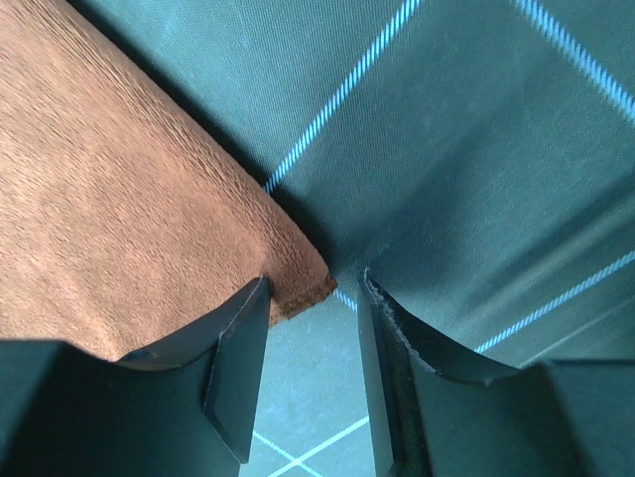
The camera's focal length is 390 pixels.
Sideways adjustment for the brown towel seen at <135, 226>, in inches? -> Left: 2.9 in
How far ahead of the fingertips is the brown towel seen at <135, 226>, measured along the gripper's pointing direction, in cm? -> 2.5 cm
